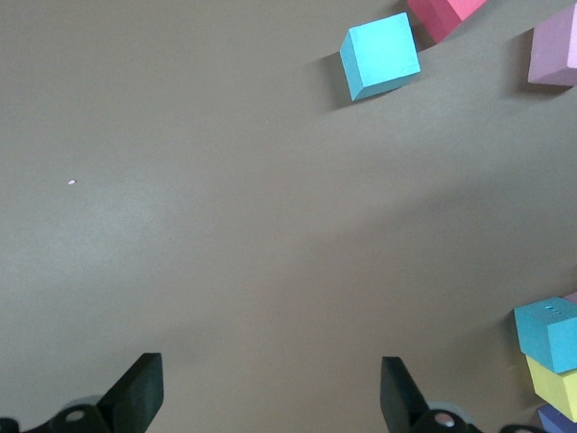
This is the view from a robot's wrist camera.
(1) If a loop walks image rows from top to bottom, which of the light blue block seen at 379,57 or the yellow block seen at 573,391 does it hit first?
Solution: the light blue block
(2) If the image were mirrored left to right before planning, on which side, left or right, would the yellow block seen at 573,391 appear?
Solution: left
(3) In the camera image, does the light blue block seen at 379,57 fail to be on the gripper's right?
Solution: no
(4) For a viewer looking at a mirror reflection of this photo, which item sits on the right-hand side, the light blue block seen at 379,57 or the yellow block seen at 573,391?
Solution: the light blue block
